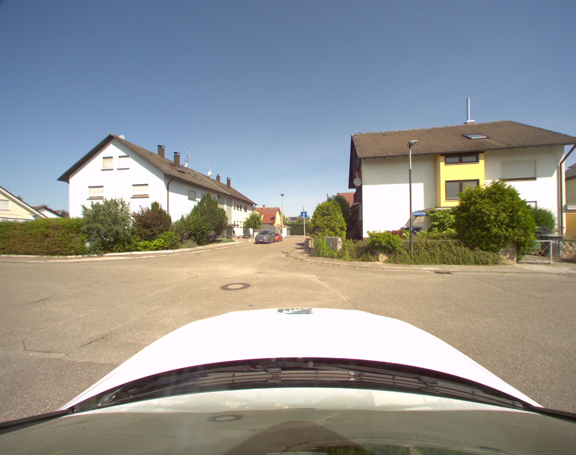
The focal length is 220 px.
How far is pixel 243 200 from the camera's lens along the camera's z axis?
3645 centimetres

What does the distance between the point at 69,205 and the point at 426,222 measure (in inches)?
1238

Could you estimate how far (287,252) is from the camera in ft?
53.5

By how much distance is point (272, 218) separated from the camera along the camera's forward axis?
59523mm

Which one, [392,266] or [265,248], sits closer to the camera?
[392,266]

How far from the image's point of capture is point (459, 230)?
960cm

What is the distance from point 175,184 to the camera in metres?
20.5

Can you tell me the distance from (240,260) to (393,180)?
12656mm

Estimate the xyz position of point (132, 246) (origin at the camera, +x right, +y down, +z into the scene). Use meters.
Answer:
(-11.19, 1.36, 15.08)

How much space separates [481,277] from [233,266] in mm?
8828

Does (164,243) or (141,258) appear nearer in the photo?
(141,258)

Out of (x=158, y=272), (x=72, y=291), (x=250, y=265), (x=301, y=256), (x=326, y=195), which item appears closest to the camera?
(x=72, y=291)

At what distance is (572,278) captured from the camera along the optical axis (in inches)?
254

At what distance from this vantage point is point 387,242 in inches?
377

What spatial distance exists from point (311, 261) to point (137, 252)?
12192 mm

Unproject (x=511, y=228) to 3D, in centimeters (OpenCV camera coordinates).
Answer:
(864, 11, 851)

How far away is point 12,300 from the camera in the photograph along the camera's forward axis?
5082mm

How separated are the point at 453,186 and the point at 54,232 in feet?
83.0

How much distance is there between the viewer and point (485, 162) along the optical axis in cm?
1513

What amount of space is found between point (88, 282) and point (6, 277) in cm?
400

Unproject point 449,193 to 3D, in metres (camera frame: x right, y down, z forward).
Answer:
(10.90, -2.25, 14.91)

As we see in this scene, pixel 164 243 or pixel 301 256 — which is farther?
pixel 164 243

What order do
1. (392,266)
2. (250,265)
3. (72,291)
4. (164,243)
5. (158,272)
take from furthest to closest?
(164,243) > (250,265) > (392,266) > (158,272) > (72,291)
